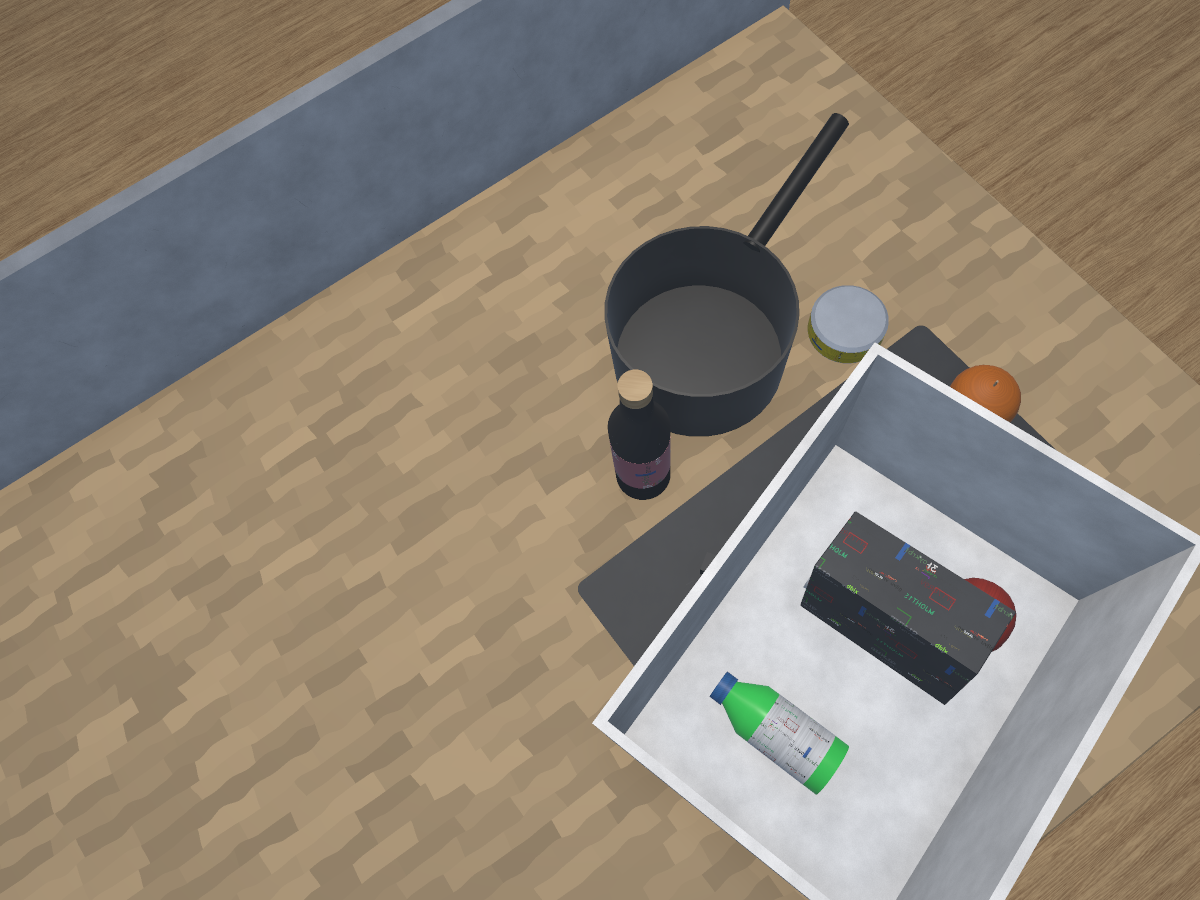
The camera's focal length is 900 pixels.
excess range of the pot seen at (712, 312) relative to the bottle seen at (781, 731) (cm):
22.2
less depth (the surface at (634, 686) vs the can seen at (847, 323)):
surface at (634, 686)
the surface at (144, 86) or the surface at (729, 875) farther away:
surface at (144, 86)
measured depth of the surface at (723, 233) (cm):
96.3
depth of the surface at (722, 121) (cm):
115.0
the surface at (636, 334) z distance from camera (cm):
104.7
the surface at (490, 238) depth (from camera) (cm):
111.4
